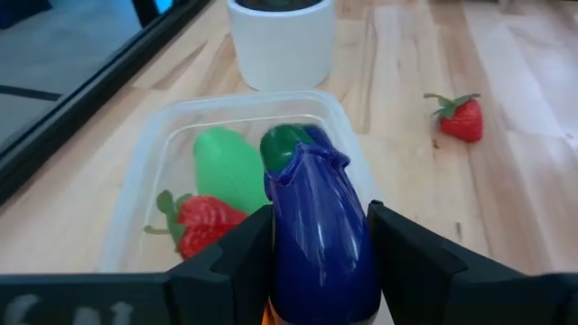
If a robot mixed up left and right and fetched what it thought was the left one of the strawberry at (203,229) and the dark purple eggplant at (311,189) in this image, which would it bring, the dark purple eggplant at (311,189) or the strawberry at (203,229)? The dark purple eggplant
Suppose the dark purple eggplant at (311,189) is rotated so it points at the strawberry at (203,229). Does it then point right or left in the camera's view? Left
